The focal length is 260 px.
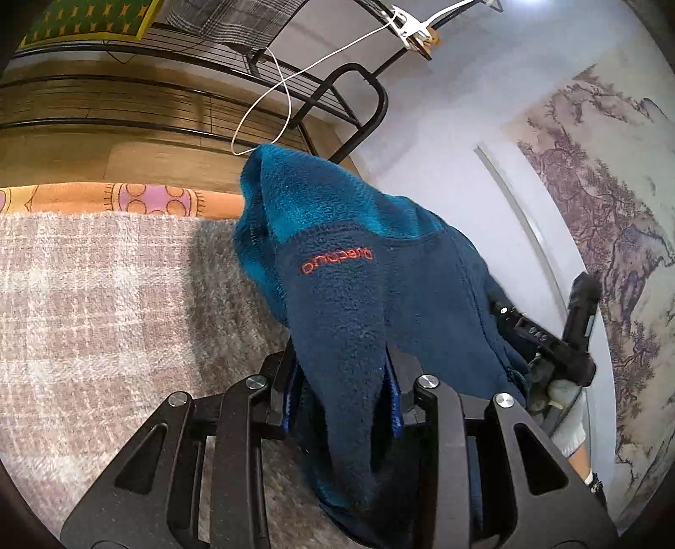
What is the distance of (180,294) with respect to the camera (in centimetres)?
11.2

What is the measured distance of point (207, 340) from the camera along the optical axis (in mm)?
112

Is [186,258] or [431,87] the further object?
[431,87]

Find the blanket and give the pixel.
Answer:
[106, 304]

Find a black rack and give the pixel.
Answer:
(359,106)

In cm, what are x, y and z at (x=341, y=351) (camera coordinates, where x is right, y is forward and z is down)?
(0.1, 8.3, 2.7)

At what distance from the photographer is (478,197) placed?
2.789 ft

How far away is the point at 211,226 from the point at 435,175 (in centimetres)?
103.0

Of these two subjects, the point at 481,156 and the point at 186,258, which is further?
the point at 481,156

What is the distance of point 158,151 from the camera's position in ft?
1.62

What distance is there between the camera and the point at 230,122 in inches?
28.15

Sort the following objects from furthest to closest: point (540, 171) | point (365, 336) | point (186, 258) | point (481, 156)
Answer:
point (481, 156) → point (540, 171) → point (186, 258) → point (365, 336)

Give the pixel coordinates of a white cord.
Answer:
(288, 96)

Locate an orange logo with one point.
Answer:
[338,258]

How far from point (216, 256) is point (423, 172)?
1063 millimetres

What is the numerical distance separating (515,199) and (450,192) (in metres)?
0.27

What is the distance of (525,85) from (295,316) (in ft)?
3.85

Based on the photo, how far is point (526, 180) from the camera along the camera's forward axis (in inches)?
27.55

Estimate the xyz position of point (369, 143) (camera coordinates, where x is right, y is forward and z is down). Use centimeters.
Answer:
(16.0, 120.6, -63.8)

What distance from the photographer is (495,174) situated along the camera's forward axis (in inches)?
31.07

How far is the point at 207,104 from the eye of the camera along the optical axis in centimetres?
66.8
